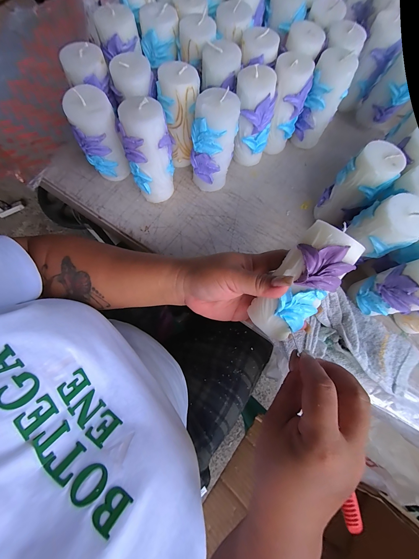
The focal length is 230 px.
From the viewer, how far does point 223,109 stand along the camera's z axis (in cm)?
24.9

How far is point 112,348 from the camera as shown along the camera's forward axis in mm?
219

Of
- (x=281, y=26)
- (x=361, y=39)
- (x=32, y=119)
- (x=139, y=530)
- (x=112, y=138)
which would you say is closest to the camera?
(x=139, y=530)

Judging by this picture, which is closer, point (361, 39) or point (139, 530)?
point (139, 530)

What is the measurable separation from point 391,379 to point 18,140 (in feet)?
2.010

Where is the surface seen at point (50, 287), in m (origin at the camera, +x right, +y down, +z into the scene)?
(-0.176, 0.009, 0.257)

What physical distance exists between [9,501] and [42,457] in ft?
0.075

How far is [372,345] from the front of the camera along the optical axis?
0.945ft

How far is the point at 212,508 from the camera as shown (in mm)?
367

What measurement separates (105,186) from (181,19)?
0.227 metres

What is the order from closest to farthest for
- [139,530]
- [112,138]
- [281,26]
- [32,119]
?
[139,530], [112,138], [281,26], [32,119]

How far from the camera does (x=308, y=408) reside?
0.157 meters

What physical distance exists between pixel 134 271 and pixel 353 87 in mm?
443

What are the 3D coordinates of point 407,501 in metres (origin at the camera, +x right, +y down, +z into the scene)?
(0.293, 0.328, 0.344)

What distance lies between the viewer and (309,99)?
31.1cm

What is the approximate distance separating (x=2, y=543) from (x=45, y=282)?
20.4 centimetres

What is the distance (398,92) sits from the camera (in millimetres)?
325

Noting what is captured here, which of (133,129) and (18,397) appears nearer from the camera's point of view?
(18,397)

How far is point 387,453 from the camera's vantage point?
426 millimetres

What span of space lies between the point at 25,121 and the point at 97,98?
0.219 metres

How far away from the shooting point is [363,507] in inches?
20.09

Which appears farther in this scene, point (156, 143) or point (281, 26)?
point (281, 26)

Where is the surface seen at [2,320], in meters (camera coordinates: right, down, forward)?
(-0.141, 0.028, 0.159)
